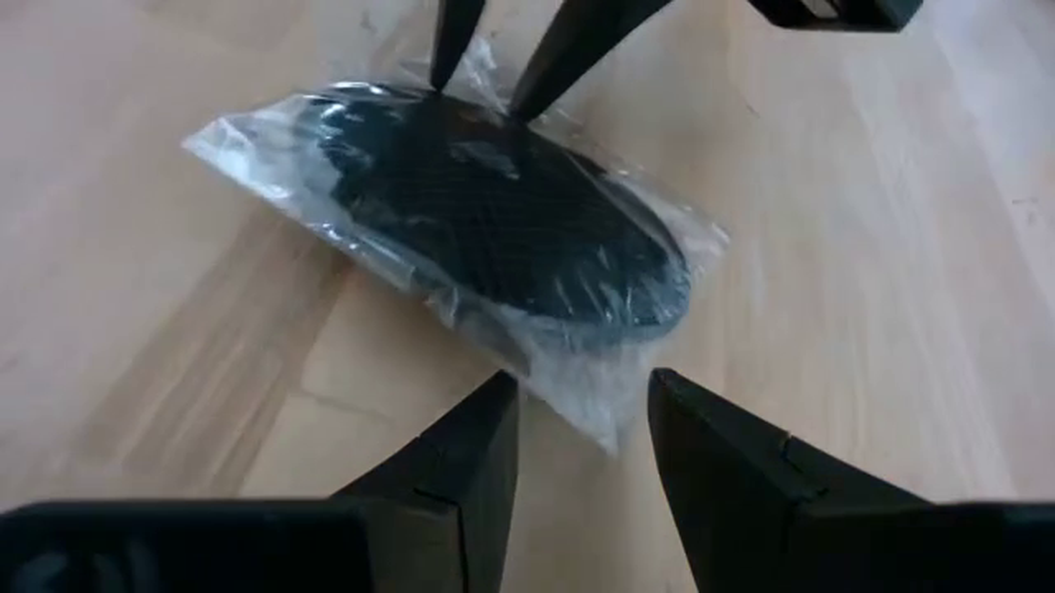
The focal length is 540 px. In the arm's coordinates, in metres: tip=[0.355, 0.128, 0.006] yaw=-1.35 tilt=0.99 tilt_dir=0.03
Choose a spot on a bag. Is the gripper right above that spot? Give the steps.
Bag: at (602, 410)
Where the gripper would land: (567, 411)
Gap right in the image ≈ 0.009 m
Gap up in the image ≈ 0.002 m
Image right, in the arm's axes = (cos(yaw), sin(yaw)) = (cos(-1.35), sin(-1.35)) = (0.219, -0.976)
Image up, in the arm's axes = (-sin(yaw), cos(yaw)) = (0.976, 0.219)
Move = gap right × image right + gap up × image up = 0.009 × (0.219, -0.976) + 0.002 × (0.976, 0.219) = (0.004, -0.008) m
Target = tip + move = (0.355, 0.128) + (0.004, -0.008) = (0.359, 0.120) m
Distance to move = √(0.004² + (-0.008)²) = 0.009 m
Lined up (within 0.02 m)? 0.009 < 0.02, so yes
